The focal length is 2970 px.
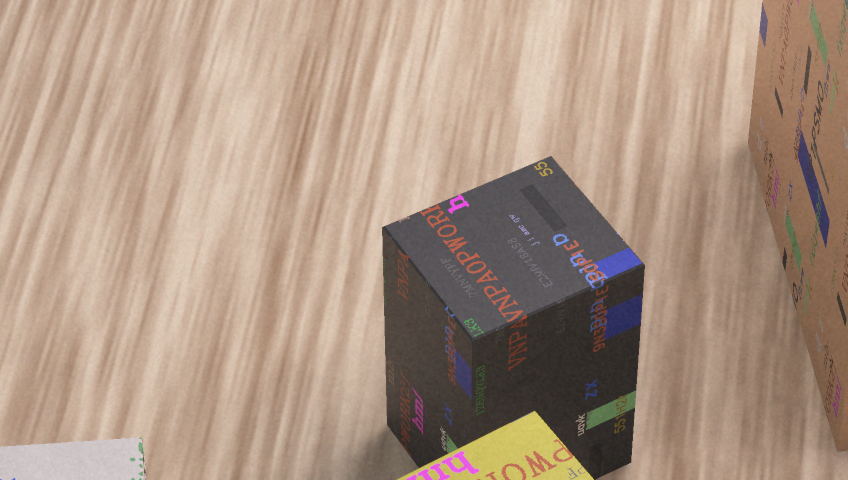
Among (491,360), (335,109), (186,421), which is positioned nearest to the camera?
(491,360)

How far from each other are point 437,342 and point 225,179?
0.723 ft

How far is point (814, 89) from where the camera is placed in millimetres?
1170

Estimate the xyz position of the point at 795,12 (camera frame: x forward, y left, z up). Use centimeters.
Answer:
(119.1, -14.9, 9.1)

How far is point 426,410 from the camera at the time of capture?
1.16 m

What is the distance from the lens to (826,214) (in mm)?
1171

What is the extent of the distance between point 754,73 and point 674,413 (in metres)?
0.21

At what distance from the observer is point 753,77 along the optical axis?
1.34 metres

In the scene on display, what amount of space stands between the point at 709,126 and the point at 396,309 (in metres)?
0.24

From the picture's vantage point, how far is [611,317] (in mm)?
1117

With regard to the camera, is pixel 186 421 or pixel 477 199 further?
pixel 186 421

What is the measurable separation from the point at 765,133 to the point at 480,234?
20.6 centimetres

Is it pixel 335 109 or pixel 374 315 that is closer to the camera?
pixel 374 315

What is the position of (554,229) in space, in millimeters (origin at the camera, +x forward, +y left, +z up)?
(1118, -49, 4)

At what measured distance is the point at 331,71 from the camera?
1.35 meters

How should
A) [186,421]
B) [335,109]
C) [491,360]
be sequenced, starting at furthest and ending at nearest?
[335,109]
[186,421]
[491,360]

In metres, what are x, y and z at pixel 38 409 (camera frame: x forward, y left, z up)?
(1.214, 0.158, -0.069)

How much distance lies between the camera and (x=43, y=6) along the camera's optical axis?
4.531 feet

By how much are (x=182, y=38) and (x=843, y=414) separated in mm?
372

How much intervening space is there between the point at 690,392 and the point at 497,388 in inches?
5.38

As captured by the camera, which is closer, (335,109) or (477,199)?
(477,199)

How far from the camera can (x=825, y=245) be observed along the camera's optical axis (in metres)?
1.18

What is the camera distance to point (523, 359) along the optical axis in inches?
43.51
